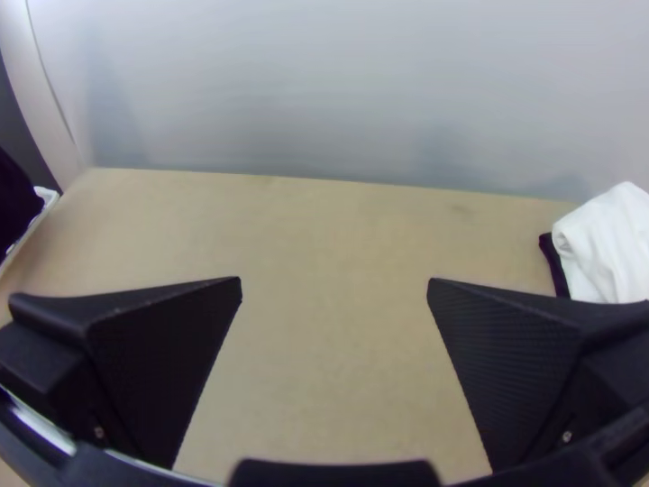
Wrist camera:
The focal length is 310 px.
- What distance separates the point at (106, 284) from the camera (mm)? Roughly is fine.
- Approximately 372 millimeters.
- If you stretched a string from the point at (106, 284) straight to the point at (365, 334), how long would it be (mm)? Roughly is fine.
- Approximately 368 millimeters.
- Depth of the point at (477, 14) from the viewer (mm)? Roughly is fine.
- Approximately 309 millimeters.
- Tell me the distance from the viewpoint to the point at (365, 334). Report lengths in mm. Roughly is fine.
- Approximately 294 millimeters.
